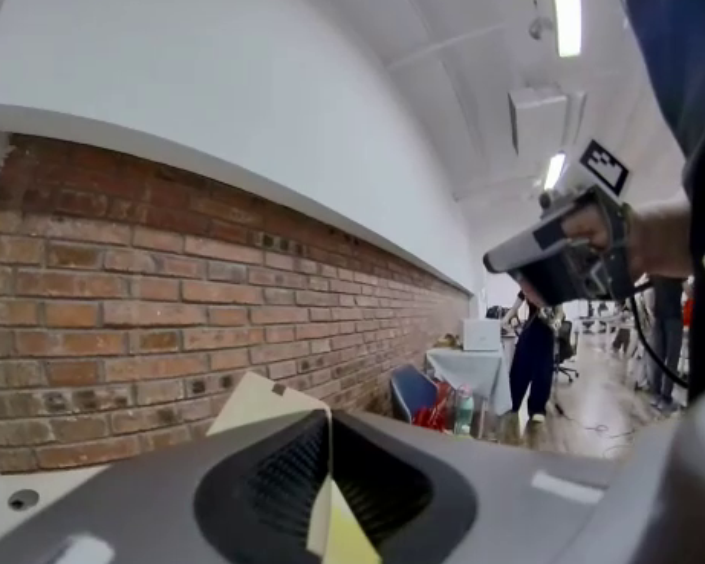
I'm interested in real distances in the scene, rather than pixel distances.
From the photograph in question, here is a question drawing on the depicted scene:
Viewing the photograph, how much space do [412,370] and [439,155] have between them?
115.34 inches

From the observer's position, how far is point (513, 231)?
420.0 centimetres

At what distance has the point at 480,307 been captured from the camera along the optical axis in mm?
4731

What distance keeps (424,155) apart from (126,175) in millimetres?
2320

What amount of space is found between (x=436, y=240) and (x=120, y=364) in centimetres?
209.5

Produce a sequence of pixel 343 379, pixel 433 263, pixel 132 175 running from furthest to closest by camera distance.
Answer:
1. pixel 433 263
2. pixel 343 379
3. pixel 132 175

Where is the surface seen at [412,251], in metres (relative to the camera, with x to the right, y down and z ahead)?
(0.354, -0.182, 1.362)

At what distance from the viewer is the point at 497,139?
8.573 ft

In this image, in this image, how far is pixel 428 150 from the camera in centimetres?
236.7

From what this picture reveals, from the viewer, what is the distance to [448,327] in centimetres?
277.4

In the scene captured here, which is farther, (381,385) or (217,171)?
(381,385)

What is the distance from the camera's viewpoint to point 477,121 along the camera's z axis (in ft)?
7.705

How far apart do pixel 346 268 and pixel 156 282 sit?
75.0 cm

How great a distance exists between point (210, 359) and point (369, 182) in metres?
0.922

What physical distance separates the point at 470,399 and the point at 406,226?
99.1 centimetres

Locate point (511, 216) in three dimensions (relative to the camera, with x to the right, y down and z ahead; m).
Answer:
(3.201, -1.344, 4.196)

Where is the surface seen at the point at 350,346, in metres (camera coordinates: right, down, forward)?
(-0.003, 0.285, 0.996)

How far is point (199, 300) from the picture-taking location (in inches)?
19.20

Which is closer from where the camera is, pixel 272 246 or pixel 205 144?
pixel 205 144

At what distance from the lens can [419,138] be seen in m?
2.080

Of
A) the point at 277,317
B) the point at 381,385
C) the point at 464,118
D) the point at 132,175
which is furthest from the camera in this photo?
the point at 464,118

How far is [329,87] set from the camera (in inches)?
32.40

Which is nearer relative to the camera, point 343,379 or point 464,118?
point 343,379
